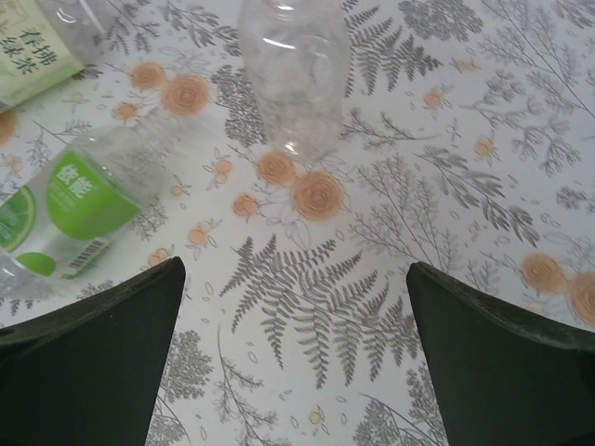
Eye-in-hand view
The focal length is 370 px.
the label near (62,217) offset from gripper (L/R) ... 15 cm left
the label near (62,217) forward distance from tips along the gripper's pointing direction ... 7 cm
